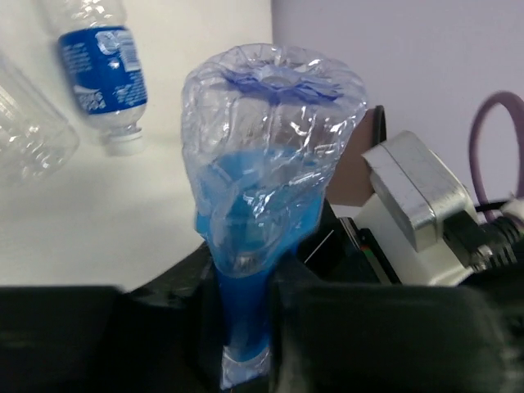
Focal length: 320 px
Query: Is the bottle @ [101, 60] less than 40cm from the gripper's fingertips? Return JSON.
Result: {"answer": true}
